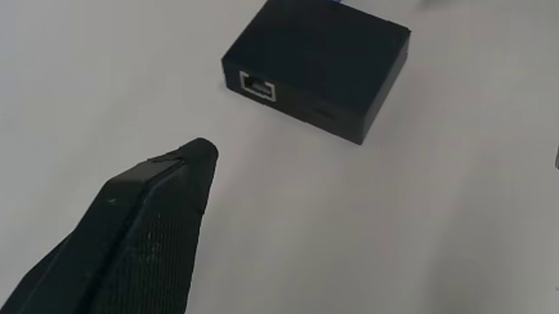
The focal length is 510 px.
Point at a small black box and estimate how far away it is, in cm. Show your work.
Pixel: (313, 57)
Edges: (290, 115), (337, 2)
Span in the image = sqrt((337 - 290)^2 + (115 - 2)^2) = 122 px
True span ≈ 4.8 cm
Depth = focal length * true span / span in the image = 510 * 4.8 / 122 = 20.1 cm
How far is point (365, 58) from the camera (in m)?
0.185
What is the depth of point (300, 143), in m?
0.192
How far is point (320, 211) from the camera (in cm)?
17.8
